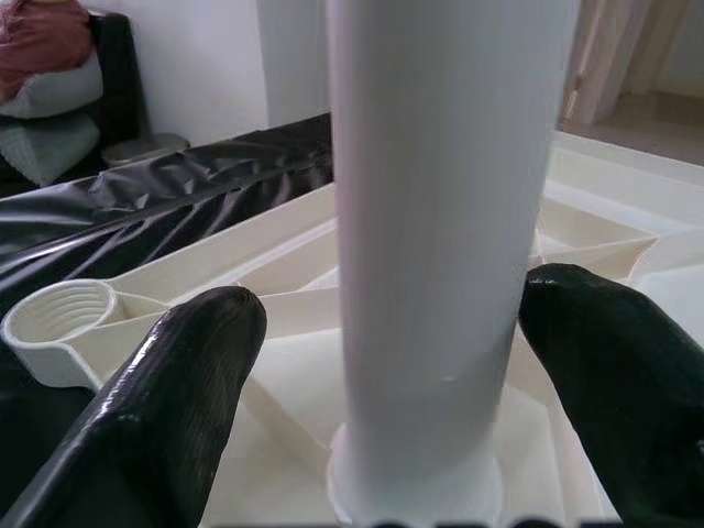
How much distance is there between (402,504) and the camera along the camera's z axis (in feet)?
0.308

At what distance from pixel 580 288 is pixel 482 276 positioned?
0.021m

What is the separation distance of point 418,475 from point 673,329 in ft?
0.178

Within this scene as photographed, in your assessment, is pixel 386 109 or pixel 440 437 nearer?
pixel 386 109

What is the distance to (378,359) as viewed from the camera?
8.2 centimetres

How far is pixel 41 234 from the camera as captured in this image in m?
0.380

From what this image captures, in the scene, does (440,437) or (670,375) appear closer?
(670,375)

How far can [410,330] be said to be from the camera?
0.078 metres

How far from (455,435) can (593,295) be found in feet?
0.123

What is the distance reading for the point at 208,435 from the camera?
0.228 ft

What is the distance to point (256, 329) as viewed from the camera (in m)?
0.093

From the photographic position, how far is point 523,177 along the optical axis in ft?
0.224

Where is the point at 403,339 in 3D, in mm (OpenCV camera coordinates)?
(9, 14, 79)

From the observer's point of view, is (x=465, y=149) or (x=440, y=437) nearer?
(x=465, y=149)

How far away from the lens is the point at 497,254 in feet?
0.241

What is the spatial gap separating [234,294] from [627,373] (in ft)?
0.227

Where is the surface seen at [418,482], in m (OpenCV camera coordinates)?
(0.013, 0.046, 0.092)

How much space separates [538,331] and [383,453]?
40 mm

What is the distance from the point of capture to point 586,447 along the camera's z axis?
8.0cm

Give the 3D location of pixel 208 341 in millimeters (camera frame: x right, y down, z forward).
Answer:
(-24, 14, 73)

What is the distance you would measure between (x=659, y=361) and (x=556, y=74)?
4.3cm
